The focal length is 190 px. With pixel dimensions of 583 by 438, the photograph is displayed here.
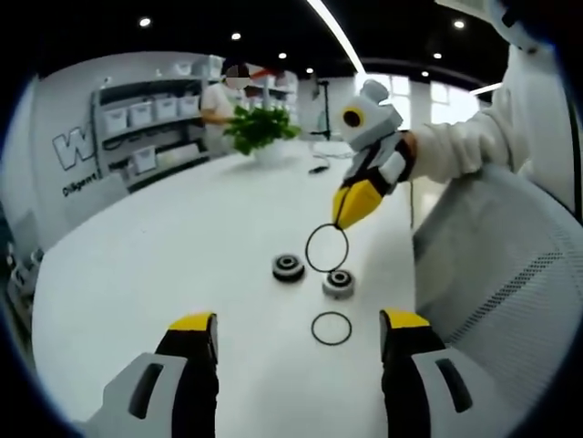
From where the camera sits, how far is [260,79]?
111.10 inches

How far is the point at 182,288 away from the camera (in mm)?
238

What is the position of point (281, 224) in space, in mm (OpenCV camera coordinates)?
(-29, 2, 387)

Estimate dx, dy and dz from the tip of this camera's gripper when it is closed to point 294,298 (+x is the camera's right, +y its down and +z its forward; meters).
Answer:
(-0.005, 0.033, 0.111)

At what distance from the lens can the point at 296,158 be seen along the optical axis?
102.2 cm

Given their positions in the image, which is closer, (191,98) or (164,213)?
(164,213)

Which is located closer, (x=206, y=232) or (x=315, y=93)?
(x=206, y=232)

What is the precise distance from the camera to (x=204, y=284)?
248 millimetres

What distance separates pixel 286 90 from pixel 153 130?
9.414ft

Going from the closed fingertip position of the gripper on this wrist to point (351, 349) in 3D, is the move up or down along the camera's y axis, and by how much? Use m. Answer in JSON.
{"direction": "down", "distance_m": 0.068}

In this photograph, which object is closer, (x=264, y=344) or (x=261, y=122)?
(x=264, y=344)

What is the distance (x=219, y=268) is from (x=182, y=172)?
998 mm

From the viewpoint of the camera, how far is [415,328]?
0.08 meters

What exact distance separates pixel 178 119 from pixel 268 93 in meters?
2.00

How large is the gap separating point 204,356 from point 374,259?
0.888 ft

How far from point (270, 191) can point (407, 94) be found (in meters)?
5.32

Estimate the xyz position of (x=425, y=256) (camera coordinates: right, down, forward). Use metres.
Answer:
(0.238, 0.060, 0.292)

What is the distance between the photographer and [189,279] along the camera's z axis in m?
0.25

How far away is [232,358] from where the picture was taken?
0.507 ft

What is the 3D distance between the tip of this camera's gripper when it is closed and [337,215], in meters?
0.10

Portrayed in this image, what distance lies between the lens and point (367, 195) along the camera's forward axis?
16.7 centimetres

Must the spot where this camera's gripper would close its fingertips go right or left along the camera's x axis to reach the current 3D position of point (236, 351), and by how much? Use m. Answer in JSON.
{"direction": "left", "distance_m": 0.064}

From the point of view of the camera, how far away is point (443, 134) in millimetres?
208

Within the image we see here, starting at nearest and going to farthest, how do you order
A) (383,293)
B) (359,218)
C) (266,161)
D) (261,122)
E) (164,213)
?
(359,218)
(383,293)
(164,213)
(261,122)
(266,161)

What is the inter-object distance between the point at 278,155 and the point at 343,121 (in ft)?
2.35

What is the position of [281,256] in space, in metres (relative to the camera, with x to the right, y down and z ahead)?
(-0.019, 0.046, 0.268)

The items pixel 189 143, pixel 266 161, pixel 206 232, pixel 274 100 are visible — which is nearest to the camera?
pixel 206 232
